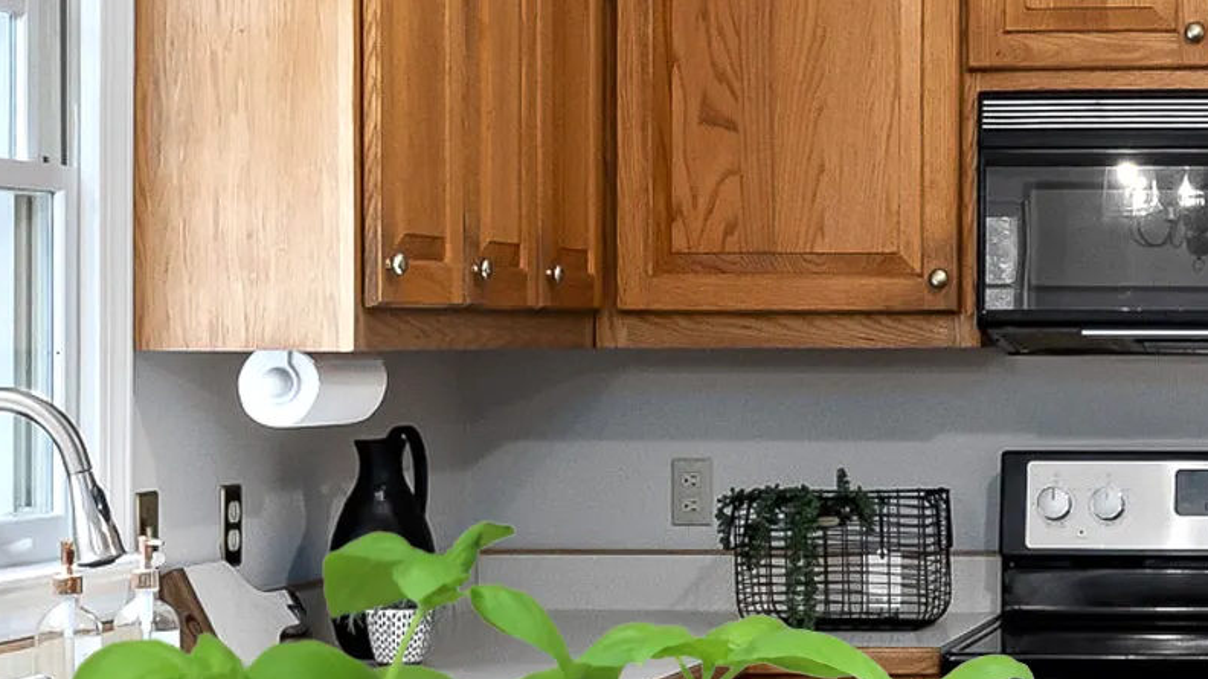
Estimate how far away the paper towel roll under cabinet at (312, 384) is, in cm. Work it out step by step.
Opposite edges: (238, 389), (386, 389)
Real size ≈ 18.9 cm
Apparent size = 386 - 238 = 148 px
Focal length ≈ 2790 px
Distance = focal length × real size / apparent size = 2790 × 18.9 / 148 = 356.3 cm
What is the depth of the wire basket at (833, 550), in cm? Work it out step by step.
Opposite edges: (718, 541), (952, 541)
Real size ≈ 36.1 cm
Apparent size = 952 - 718 = 234 px
Distance = focal length × real size / apparent size = 2790 × 36.1 / 234 = 430.4 cm
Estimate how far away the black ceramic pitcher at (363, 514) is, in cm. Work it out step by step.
Opposite edges: (379, 438), (387, 663)
Real size ≈ 32.4 cm
Apparent size = √((387 - 379)² + (663 - 438)²) = 225 px
Distance = focal length × real size / apparent size = 2790 × 32.4 / 225 = 401.8 cm
